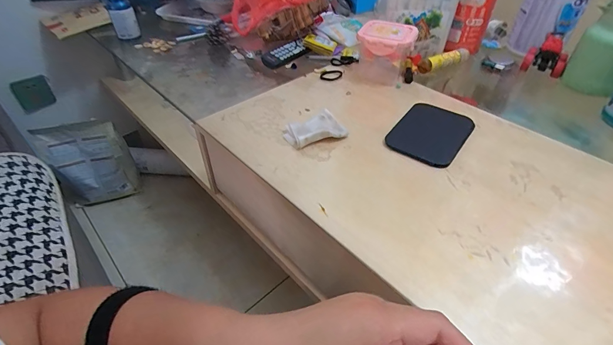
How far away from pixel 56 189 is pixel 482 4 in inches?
38.96

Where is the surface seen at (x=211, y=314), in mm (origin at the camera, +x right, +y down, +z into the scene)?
(-61, 91, 210)

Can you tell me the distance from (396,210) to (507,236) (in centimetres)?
13.5

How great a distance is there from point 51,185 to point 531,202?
0.833 meters

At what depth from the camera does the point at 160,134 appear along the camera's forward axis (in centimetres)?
89.3

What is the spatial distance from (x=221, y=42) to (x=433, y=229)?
704 millimetres

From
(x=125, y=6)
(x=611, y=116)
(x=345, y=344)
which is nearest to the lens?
(x=345, y=344)

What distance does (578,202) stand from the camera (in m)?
0.457

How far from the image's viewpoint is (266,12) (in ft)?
2.950

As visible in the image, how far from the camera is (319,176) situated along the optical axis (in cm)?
49.5

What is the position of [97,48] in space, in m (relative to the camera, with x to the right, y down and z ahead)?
(-0.609, -0.359, 0.957)

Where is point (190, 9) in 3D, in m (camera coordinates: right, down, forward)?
(-0.379, -0.532, 1.075)

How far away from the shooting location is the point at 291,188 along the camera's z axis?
476 mm

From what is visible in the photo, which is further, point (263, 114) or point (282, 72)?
point (282, 72)

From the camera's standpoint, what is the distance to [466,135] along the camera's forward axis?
571 millimetres

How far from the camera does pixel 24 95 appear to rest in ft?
3.306

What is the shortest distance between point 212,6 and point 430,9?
2.158 ft

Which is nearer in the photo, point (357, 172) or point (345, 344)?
point (345, 344)

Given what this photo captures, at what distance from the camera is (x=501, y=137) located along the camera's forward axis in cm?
56.7

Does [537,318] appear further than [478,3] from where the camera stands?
No

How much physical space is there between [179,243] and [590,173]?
3.400 ft

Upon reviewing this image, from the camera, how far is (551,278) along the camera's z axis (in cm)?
36.7

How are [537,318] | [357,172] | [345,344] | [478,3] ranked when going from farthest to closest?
[478,3] > [357,172] > [537,318] > [345,344]
